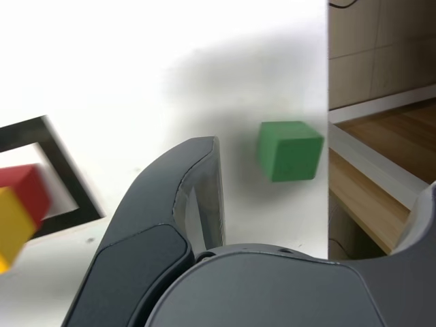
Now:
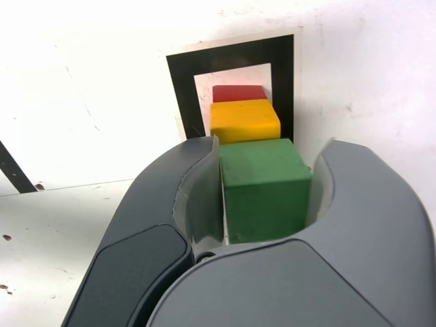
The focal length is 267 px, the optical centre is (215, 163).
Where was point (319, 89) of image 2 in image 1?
[98, 158]
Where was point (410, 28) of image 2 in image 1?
[157, 96]
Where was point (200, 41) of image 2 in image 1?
out of view
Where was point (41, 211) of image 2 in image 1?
out of view
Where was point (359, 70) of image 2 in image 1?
[129, 136]
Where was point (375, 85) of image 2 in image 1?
[152, 146]
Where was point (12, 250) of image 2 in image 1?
out of view
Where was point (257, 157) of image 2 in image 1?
out of view
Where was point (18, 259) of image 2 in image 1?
out of view
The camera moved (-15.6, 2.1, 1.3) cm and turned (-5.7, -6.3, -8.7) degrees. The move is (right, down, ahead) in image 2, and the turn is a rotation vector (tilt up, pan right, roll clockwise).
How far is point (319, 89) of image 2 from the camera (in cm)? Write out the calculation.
Same point in image 1: (98, 158)
Lens distortion: small
With the camera's turn undone = (98, 158) rotated by (5.7, 6.3, 8.7) degrees = (134, 117)
Disparity in x = 134 - 319 = -185 px
Pixels from centre = 134 - 215 = -81 px
Depth = (focal length * move right - pixels from centre * move ahead) / disparity = (267 * (-15.6) - (-81) * 1.3) / (-185) = (-4165.2 - (-105.3)) / (-185) = -4059.9 / (-185) = 21.9 cm
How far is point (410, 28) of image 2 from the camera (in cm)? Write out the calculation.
Same point in image 1: (157, 96)
Lens distortion: small
With the camera's turn undone = (157, 96) rotated by (5.7, 6.3, 8.7) degrees = (199, 62)
Disparity in x = 199 - 410 = -211 px
Pixels from centre = 199 - 215 = -16 px
Depth = (focal length * move right - pixels from centre * move ahead) / disparity = (267 * (-15.6) - (-16) * 1.3) / (-211) = (-4165.2 - (-20.8)) / (-211) = -4144.4 / (-211) = 19.6 cm
